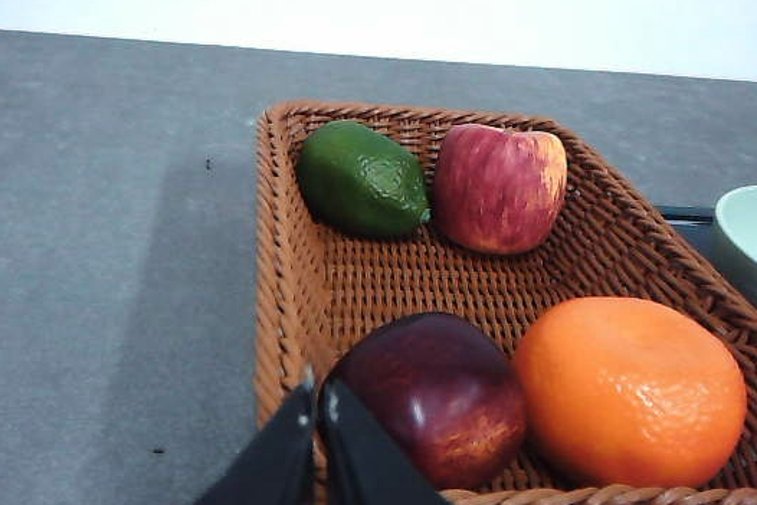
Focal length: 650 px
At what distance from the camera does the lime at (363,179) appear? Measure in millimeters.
350
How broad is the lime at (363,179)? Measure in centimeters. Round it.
6
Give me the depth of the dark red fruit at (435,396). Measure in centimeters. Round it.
20
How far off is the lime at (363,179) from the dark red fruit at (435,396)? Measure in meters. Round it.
0.17
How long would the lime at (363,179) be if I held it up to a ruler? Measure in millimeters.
82
